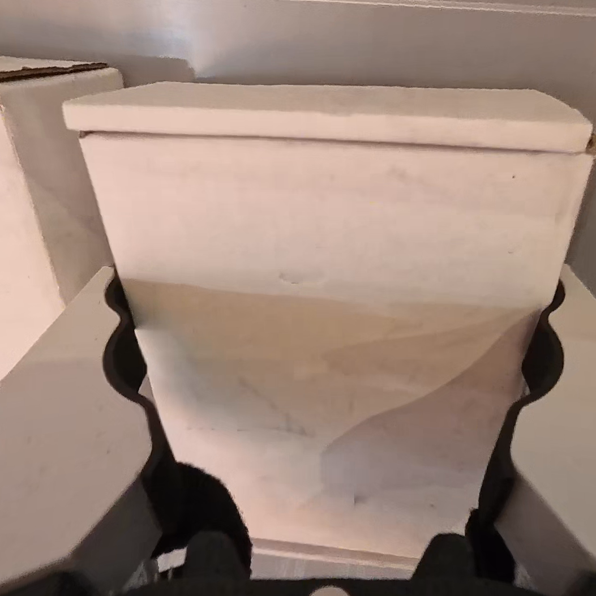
Between pixel (218, 343) and pixel (362, 507), the more distant from the lens is pixel (362, 507).
The estimated depth of pixel (131, 408) from the camera is 82 mm.
Measured point to point, pixel (218, 343) and pixel (373, 534) are 87 mm apart.
From the lens, pixel (352, 38) is about 131 mm away.
Pixel (1, 277) is at a depth of 131 mm.
A string stretched from pixel (131, 408) to pixel (217, 136) would measure 55 mm.
Measured from the camera, pixel (217, 136) is 94 mm away.
Straight-line distance, pixel (362, 507) to pixel (352, 38): 143 mm.
